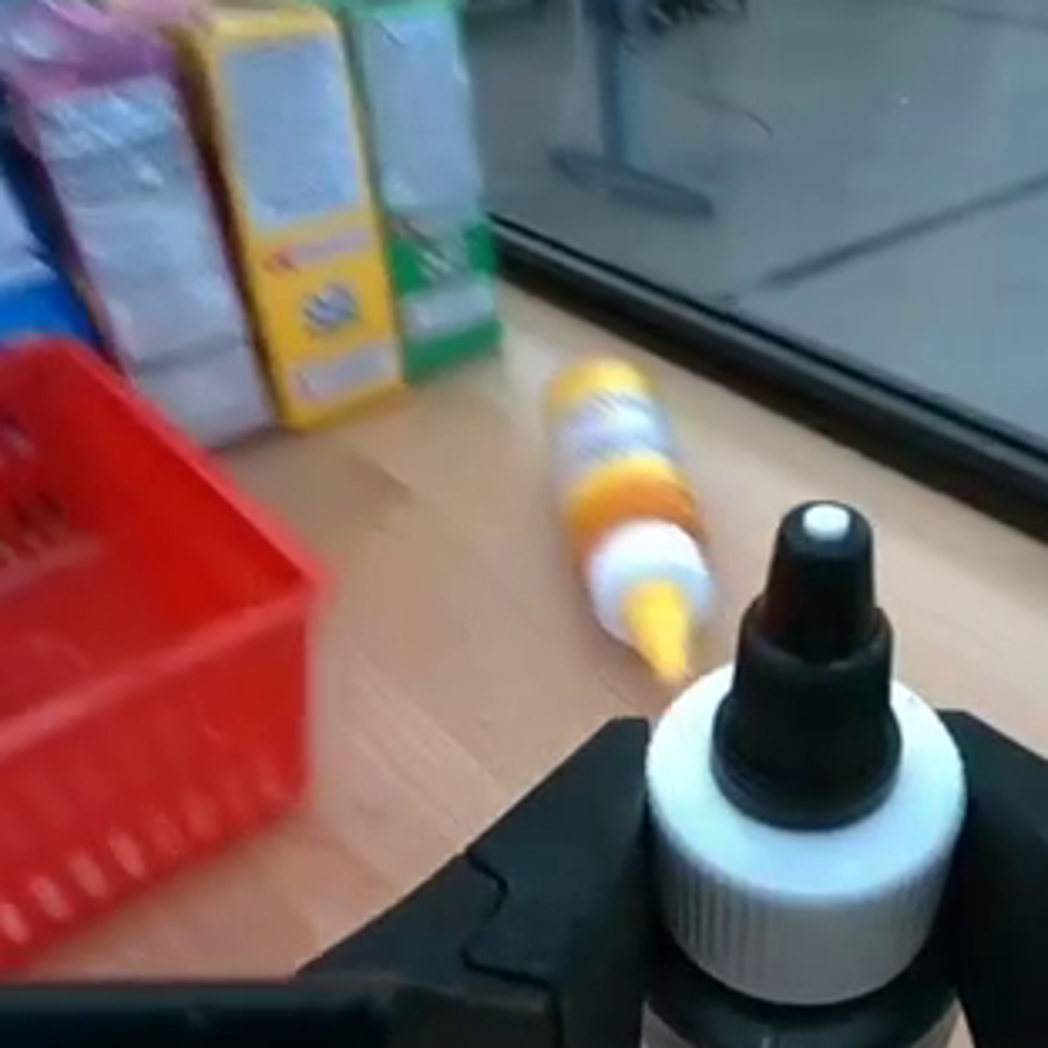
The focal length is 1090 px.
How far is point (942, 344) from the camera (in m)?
2.308
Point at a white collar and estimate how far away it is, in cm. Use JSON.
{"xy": [780, 911], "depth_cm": 8.1}
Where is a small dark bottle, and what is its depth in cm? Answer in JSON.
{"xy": [811, 801], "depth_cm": 8.2}
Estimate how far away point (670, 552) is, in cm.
25.1
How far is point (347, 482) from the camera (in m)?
0.329
